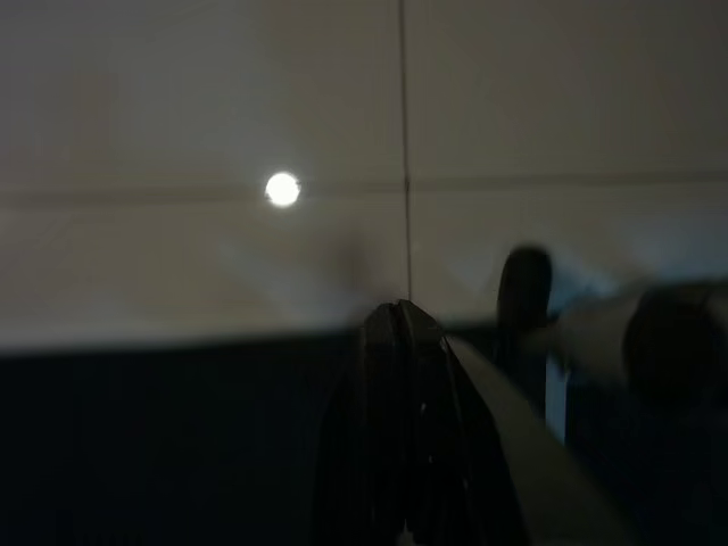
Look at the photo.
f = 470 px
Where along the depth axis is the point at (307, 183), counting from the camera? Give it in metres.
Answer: Roughly 0.612 m
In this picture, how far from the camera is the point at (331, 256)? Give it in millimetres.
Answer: Roughly 612 mm
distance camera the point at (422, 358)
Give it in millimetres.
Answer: Roughly 81 mm
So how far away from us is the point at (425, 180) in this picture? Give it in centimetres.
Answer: Roughly 63.5 cm
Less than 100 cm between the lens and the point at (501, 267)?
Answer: Yep
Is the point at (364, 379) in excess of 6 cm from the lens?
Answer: Yep
